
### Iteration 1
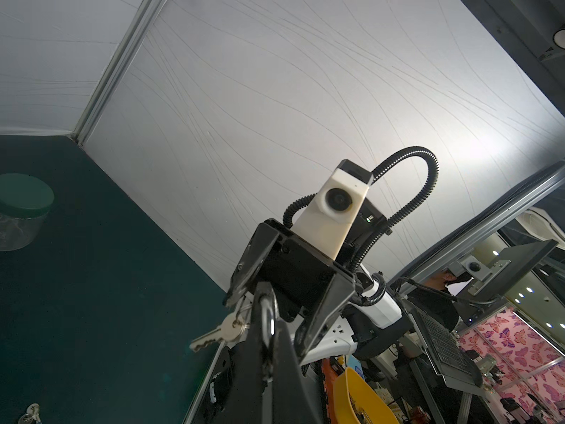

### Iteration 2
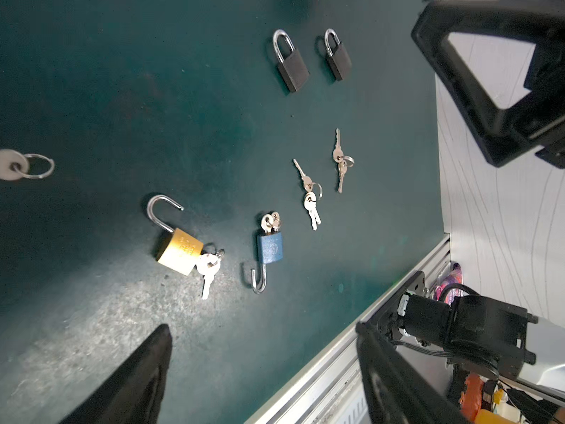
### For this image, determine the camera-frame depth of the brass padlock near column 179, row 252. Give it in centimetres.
16.1

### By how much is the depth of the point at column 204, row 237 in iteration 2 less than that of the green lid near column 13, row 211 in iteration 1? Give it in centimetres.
15.8

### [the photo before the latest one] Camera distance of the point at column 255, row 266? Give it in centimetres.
19.2

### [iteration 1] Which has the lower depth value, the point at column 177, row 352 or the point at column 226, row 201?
point at column 177, row 352

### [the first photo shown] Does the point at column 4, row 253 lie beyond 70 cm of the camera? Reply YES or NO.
NO

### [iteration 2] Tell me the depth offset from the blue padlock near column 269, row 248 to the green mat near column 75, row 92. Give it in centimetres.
-9.5

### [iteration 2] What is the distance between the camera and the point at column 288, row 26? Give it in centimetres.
24.0

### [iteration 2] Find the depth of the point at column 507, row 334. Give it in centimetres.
32.7

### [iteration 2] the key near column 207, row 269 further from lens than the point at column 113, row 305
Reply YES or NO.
YES

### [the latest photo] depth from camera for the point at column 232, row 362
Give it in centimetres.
20.8

